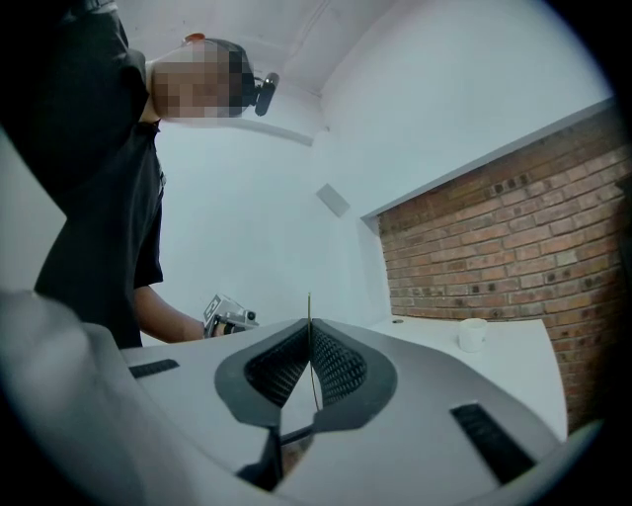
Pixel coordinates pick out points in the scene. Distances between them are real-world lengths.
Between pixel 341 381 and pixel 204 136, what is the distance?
125.7 centimetres

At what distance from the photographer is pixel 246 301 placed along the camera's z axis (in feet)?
2.136

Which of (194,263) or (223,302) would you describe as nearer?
(223,302)

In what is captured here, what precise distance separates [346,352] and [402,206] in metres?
0.978

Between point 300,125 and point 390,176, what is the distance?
0.916m

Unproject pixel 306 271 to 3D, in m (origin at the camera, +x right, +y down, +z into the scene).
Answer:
(-0.051, 0.142, 0.845)

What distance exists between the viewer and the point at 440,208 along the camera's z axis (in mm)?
628

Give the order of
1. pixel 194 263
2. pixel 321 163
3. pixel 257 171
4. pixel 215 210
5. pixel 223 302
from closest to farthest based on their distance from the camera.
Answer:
pixel 223 302
pixel 194 263
pixel 215 210
pixel 257 171
pixel 321 163

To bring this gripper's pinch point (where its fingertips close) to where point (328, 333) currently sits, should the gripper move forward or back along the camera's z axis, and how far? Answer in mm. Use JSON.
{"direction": "back", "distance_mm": 24}

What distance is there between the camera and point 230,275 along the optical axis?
646 mm

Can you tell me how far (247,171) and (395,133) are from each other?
0.906m

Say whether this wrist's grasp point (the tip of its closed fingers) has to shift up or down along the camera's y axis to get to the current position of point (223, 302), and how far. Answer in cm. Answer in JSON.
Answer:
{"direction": "down", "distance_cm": 5.6}

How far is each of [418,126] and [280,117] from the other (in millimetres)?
1037

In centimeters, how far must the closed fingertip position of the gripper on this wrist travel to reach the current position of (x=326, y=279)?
80.2

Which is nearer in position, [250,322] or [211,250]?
[250,322]

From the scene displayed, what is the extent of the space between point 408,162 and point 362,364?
0.883 metres

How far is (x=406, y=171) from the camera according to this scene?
2.130 ft

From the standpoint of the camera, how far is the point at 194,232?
0.598m

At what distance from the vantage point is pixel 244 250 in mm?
706

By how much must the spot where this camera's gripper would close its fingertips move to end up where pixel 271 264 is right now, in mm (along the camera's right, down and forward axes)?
(-227, 40, 651)

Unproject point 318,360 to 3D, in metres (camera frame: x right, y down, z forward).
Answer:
(0.002, 0.078, 0.087)

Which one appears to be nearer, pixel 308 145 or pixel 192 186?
pixel 192 186

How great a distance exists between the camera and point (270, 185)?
863 mm

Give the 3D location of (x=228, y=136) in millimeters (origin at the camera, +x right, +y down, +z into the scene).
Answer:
(-589, -745, 785)

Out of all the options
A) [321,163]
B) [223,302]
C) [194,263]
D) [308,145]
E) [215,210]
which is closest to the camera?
[223,302]

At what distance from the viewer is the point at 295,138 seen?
3.508ft

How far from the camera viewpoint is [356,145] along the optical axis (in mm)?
929
